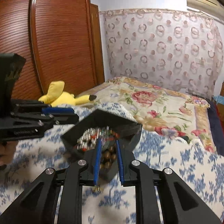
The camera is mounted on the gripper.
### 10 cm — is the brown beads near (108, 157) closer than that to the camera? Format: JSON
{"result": false}

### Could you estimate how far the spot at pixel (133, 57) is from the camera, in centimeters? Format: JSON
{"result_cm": 182.3}

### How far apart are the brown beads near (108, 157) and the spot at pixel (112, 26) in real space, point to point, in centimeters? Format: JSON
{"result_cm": 231.3}

